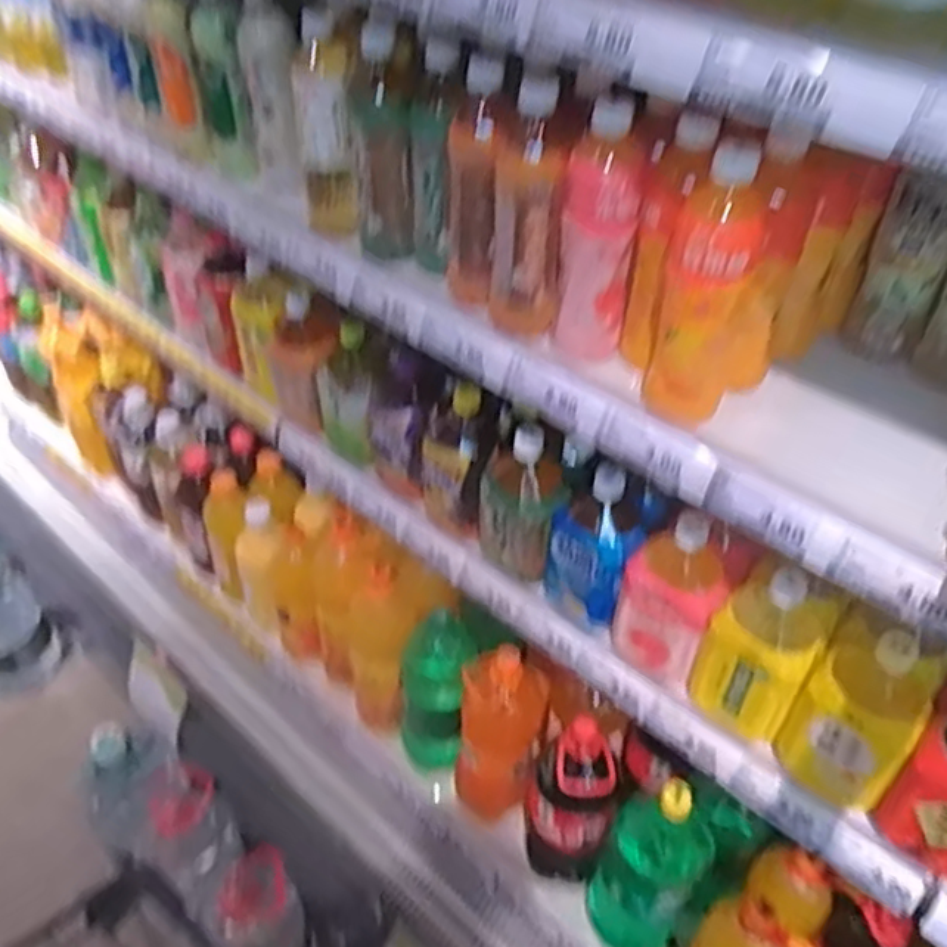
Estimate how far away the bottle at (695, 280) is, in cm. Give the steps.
Edge pixels: (741, 139), (671, 421)
Actual span ≈ 22.0 cm
Span in pixels = √((741 − 671)² + (421 − 139)²) = 291 px
Focal length ≈ 840 px
Depth = focal length × actual span ÷ span in pixels = 840 × 22.0 ÷ 291 = 63.5 cm
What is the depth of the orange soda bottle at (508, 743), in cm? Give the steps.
Edge pixels: (510, 644), (494, 820)
Actual span ≈ 23.4 cm
Span in pixels = √((510 − 494)² + (820 − 644)²) = 177 px
Depth = focal length × actual span ÷ span in pixels = 840 × 23.4 ÷ 177 = 111.1 cm
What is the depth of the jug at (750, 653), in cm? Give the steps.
Edge pixels: (804, 572), (716, 725)
Actual span ≈ 16.6 cm
Span in pixels = √((804 − 716)² + (725 − 572)²) = 177 px
Depth = focal length × actual span ÷ span in pixels = 840 × 16.6 ÷ 177 = 78.8 cm
